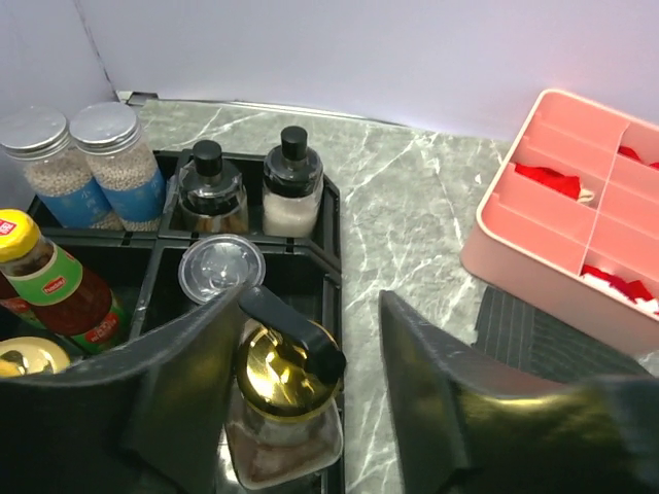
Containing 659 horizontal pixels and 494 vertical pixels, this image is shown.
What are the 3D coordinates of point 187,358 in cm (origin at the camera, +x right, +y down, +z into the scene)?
(-3.2, 2.5, 9.2)

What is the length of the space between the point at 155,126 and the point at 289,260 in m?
0.347

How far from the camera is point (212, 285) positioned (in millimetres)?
290

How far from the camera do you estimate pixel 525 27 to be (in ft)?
1.623

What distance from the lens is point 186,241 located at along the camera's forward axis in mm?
370

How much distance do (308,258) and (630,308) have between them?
30.4 centimetres

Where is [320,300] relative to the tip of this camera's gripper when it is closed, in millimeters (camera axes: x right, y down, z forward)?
(-1, 33, 255)

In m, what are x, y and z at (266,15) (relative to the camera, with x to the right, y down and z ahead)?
(-0.080, -0.304, 0.520)

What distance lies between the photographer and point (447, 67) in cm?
55.0

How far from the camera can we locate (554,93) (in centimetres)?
54.8

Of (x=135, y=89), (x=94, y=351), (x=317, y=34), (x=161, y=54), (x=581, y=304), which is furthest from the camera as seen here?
(x=135, y=89)

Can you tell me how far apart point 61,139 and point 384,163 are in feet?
1.259

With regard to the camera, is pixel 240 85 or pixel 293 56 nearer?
pixel 293 56

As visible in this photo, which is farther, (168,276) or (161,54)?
(161,54)

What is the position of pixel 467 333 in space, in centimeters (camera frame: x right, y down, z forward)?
(15.0, 9.0, 43.0)

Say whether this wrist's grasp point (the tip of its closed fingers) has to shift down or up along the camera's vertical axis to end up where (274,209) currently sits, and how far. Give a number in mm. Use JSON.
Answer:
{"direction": "up", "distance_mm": 60}

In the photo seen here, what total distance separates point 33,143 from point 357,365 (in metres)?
0.352

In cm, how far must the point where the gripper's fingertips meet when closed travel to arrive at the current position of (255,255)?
16.5

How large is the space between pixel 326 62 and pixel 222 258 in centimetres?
38.6

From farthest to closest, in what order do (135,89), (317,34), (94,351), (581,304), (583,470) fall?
1. (135,89)
2. (317,34)
3. (581,304)
4. (94,351)
5. (583,470)

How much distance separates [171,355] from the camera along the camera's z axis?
83 mm

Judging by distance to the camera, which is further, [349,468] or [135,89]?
[135,89]

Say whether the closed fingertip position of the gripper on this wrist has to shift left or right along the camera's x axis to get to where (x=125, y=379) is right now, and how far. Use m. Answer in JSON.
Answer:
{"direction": "left", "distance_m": 0.027}

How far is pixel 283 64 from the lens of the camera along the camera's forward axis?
1.890ft

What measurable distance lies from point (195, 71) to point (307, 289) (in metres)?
0.395

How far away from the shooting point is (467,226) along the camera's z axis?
20.25 inches

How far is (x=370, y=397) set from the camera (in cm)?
38.6
